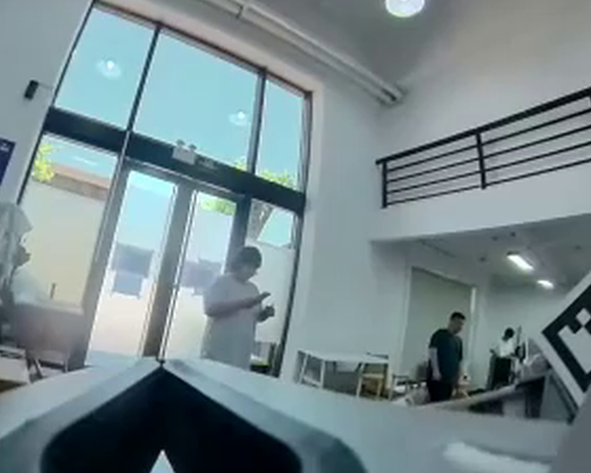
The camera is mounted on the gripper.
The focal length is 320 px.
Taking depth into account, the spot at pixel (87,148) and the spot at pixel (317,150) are 3.0 m apart.
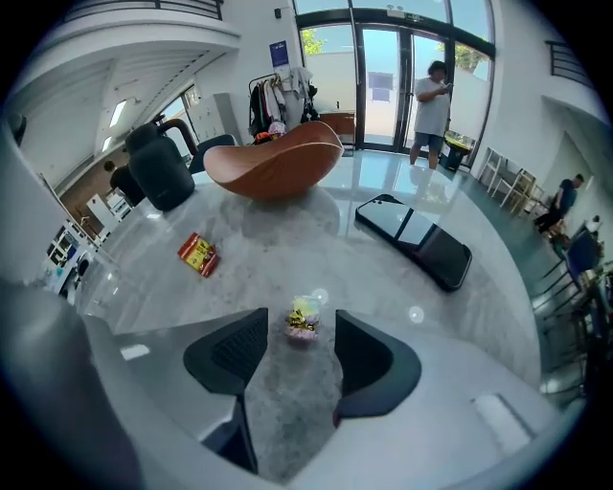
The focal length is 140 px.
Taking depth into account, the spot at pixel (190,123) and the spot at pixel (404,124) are 5.0 m apart.
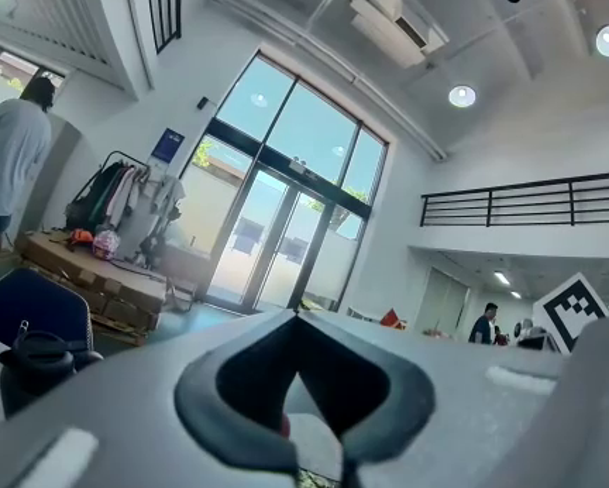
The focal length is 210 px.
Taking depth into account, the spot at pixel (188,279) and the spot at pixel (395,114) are 4.7 m apart.
